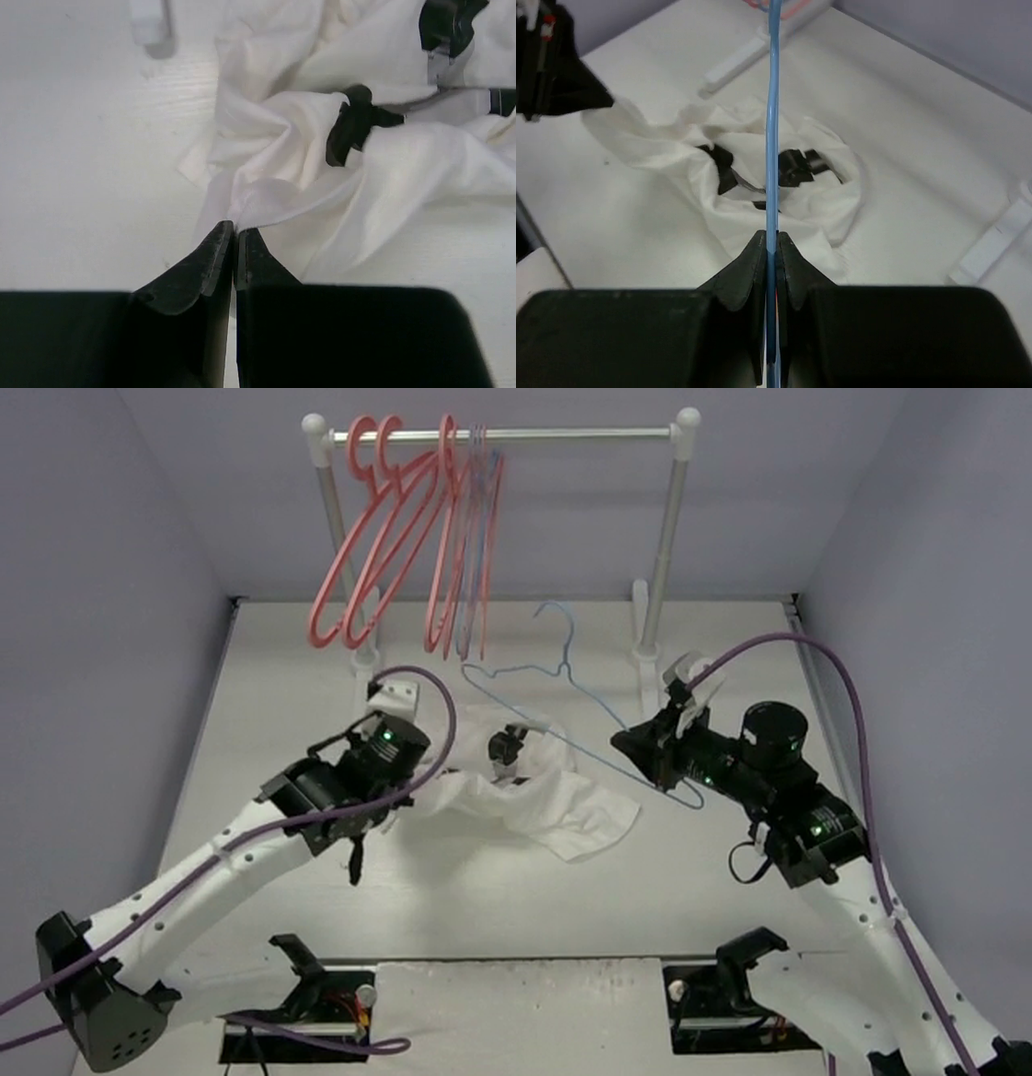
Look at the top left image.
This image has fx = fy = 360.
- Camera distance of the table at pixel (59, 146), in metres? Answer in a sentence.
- The table at pixel (59, 146) has a depth from the camera of 0.344 m.
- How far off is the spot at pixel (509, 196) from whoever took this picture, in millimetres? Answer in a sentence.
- The estimated depth of the spot at pixel (509, 196) from the camera is 188 mm.
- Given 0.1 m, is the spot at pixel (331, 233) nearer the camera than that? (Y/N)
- N.
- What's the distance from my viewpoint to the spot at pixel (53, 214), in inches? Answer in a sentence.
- The z-distance from the camera to the spot at pixel (53, 214) is 13.7 in.
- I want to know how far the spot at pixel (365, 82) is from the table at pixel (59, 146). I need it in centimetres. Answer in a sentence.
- A string stretched from the spot at pixel (365, 82) to the table at pixel (59, 146) would measure 28.8 cm.
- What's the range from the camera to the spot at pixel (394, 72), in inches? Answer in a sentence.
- The camera is separated from the spot at pixel (394, 72) by 11.0 in.
